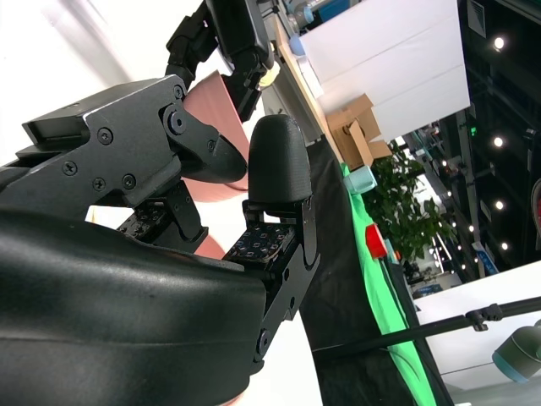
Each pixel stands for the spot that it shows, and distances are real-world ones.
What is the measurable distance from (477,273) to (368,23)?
4.002 metres

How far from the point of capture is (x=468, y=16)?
133.70 inches

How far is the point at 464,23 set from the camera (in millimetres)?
3494

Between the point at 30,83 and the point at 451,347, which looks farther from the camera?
the point at 451,347

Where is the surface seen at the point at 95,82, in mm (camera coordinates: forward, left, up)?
(315, 169, 117)

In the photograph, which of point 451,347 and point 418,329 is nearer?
point 418,329

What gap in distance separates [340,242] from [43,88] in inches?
32.79

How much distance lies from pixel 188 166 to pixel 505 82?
440.6 cm

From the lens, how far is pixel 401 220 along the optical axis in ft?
11.915

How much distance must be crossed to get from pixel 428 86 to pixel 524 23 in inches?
58.38

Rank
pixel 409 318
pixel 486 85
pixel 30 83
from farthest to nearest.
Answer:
pixel 486 85
pixel 409 318
pixel 30 83

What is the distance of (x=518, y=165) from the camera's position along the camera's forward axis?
150.11 inches

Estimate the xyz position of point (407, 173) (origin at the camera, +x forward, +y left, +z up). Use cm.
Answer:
(378.2, -152.7, 35.4)

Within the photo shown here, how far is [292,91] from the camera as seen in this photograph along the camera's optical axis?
76.79 inches

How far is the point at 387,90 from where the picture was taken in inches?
89.39

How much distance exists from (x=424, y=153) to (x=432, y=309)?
9.634 feet

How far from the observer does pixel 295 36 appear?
1969 millimetres

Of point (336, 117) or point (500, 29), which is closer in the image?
point (336, 117)

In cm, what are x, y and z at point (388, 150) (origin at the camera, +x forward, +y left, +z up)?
(240.7, -83.6, 39.7)

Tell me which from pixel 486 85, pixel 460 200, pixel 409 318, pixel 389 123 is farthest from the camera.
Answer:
pixel 460 200

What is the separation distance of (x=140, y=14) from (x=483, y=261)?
532.2cm

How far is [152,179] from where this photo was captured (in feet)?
0.289

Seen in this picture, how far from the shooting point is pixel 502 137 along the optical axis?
3.811m
